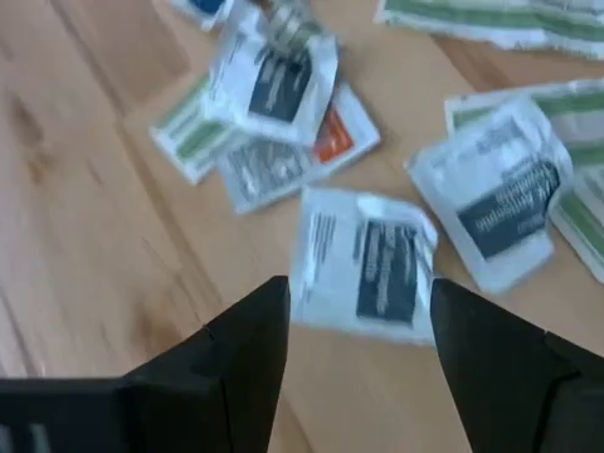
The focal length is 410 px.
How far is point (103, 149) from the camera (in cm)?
17.7
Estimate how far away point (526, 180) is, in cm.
14.0
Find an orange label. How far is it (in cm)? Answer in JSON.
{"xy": [334, 145], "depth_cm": 15.8}
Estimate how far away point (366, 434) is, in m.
0.14
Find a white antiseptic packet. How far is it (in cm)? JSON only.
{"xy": [361, 263], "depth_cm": 14.7}
